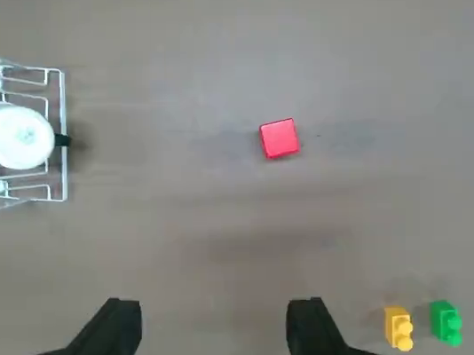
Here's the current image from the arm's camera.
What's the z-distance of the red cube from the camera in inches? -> roughly 19.3 inches
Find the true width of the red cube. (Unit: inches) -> roughly 2.0 inches
